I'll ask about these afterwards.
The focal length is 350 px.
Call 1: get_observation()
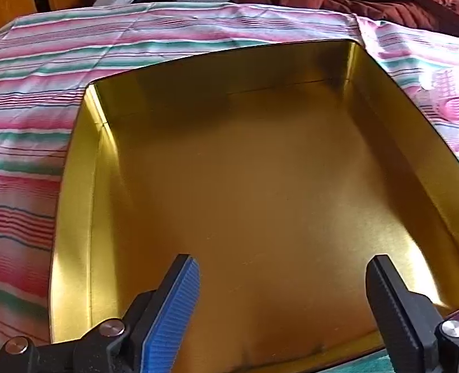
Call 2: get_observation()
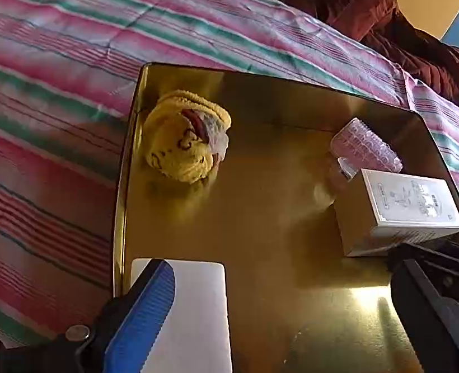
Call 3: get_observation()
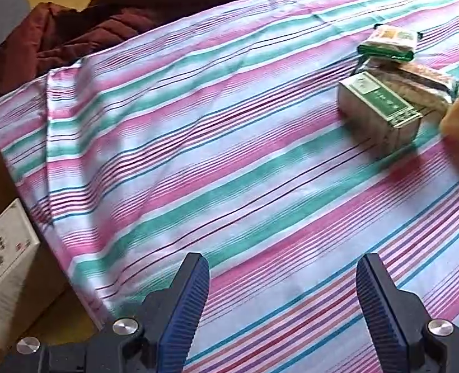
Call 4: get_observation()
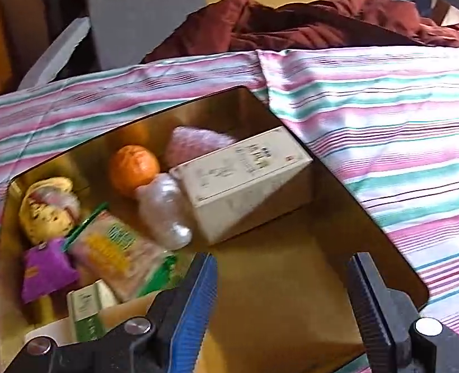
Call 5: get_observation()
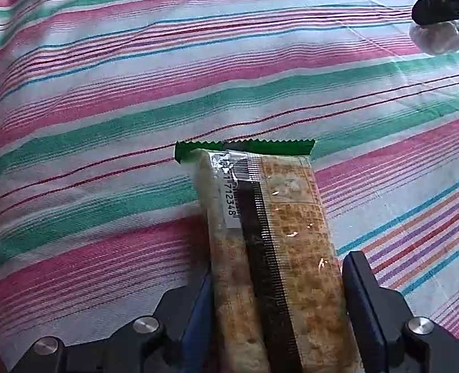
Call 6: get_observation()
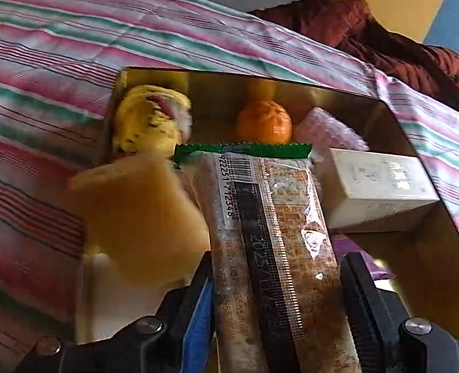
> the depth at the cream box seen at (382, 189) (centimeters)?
~25.0 cm
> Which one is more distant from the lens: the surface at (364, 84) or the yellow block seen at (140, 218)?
the surface at (364, 84)
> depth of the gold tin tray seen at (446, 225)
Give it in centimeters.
~25.0 cm
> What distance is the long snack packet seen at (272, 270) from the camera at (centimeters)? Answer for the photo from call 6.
~11.0 cm
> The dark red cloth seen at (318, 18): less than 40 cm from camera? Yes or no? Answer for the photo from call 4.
no
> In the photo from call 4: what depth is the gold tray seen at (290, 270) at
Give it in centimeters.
~25.5 cm
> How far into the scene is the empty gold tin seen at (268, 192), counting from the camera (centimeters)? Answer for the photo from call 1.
~26.9 cm
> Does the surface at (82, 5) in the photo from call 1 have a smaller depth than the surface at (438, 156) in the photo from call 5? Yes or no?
no
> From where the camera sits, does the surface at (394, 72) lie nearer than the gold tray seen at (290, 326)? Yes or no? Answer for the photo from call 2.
no
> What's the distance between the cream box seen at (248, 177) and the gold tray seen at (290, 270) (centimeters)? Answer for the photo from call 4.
~7.8 cm
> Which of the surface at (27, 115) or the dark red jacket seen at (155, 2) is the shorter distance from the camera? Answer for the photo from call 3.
the surface at (27, 115)
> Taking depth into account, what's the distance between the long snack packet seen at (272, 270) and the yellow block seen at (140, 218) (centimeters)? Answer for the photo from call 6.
~8.3 cm
